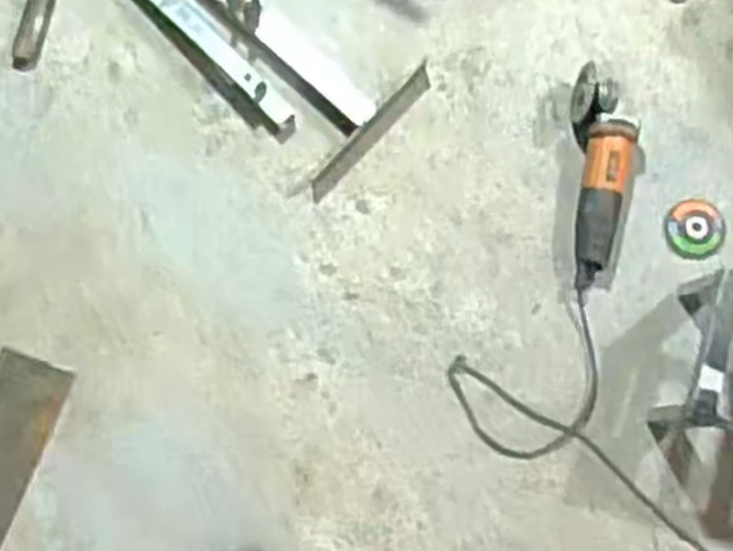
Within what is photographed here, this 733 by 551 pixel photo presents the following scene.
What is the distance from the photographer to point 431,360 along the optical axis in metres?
1.411

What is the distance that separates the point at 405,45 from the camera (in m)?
1.473

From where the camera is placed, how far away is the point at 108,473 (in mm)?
1398

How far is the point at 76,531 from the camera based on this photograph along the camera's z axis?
54.45 inches

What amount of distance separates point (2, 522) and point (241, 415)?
945 mm

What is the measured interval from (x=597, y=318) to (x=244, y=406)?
52.0 centimetres

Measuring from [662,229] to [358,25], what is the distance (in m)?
0.541

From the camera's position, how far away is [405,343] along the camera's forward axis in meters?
1.416

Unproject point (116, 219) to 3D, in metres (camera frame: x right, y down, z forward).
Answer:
(-0.379, -0.084, 1.462)

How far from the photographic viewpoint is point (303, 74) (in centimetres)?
145.2

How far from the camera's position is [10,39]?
58.11 inches

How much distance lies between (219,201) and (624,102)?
618mm

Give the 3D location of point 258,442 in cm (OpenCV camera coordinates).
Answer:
(-15.5, 23.7, 139.5)

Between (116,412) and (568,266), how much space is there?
685 mm

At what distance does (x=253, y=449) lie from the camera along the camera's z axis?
54.91 inches

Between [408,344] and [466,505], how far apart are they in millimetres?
238

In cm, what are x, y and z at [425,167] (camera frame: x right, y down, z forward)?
(8.7, -16.1, 145.1)

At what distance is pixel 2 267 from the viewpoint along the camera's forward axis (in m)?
1.440
